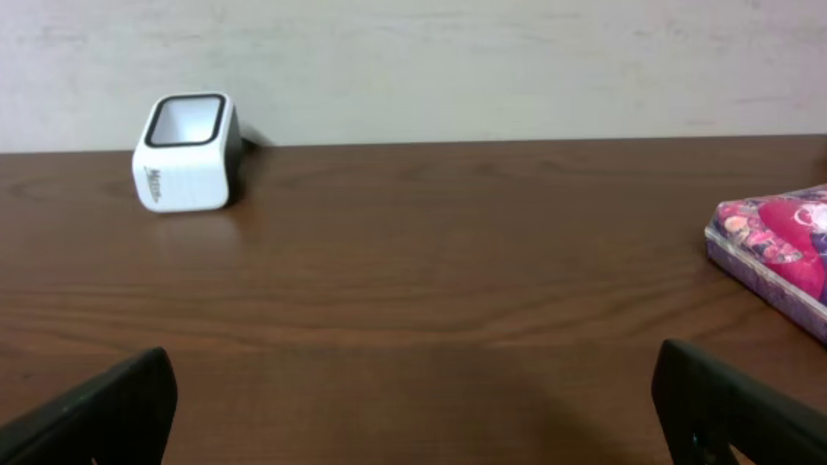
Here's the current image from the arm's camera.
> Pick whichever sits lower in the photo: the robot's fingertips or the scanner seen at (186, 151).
The robot's fingertips
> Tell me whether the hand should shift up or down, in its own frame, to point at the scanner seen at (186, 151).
Down
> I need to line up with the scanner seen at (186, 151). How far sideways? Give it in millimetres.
Left: 207 mm
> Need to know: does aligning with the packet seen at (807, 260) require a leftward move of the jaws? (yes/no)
No
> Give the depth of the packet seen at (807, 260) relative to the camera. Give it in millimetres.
315 mm
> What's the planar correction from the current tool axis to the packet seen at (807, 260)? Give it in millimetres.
Right: 267 mm, down: 87 mm
